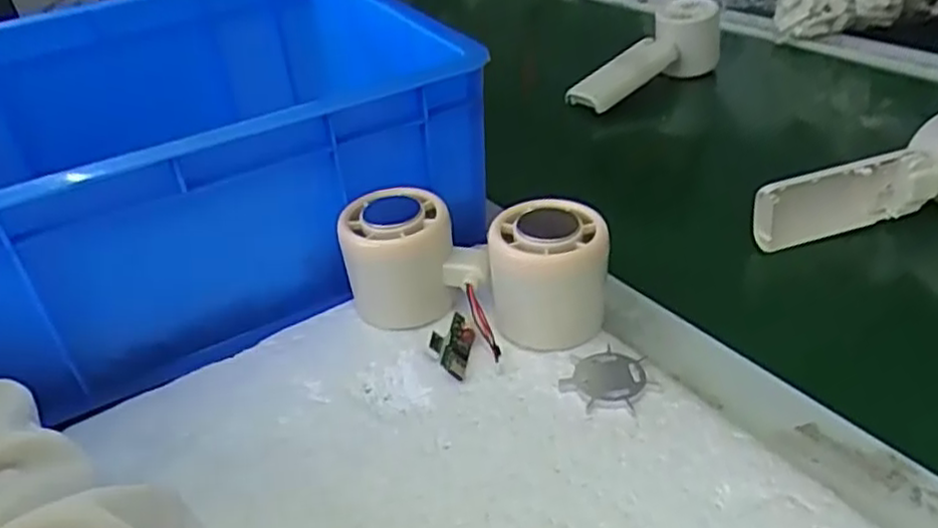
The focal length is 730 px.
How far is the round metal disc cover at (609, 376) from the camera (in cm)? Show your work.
Opposite edges: (558, 380), (649, 380)
Actual size ≈ 4.1 cm
Size in the image = 649 - 558 = 91 px
Distance = focal length * actual size / size in the image = 730 * 4.1 / 91 = 32.9 cm
